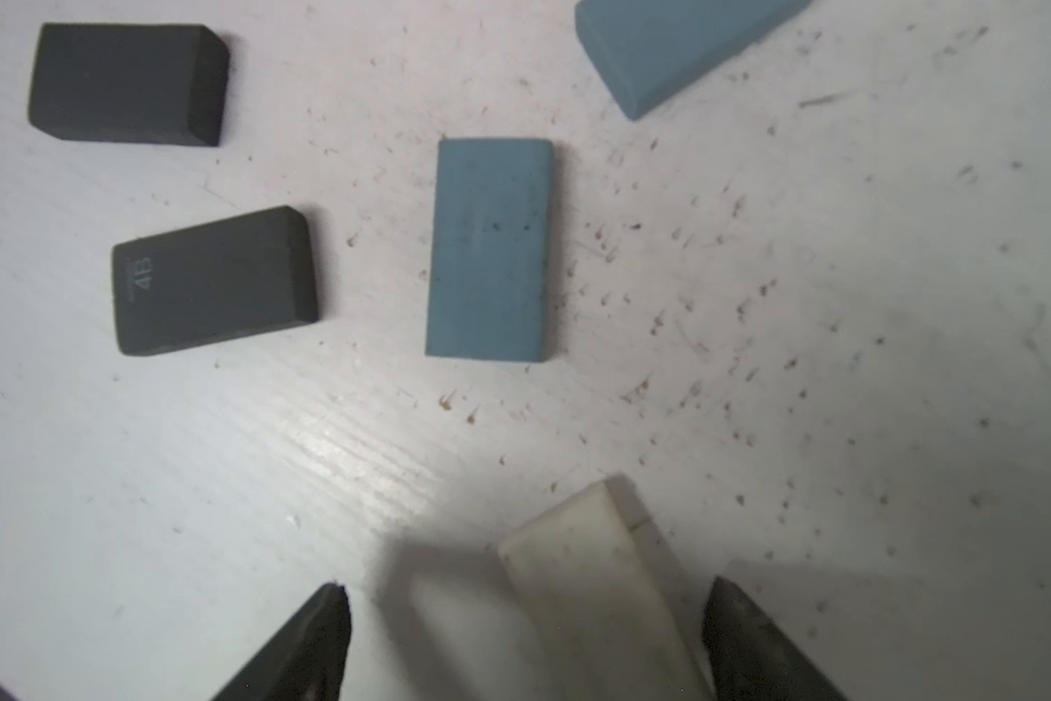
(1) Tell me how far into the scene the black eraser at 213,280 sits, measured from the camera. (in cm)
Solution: 10.5 cm.
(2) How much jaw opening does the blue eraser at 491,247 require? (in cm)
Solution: 2.5 cm.
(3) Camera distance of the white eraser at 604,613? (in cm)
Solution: 9.5 cm.
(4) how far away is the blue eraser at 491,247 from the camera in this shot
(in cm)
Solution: 9.8 cm.
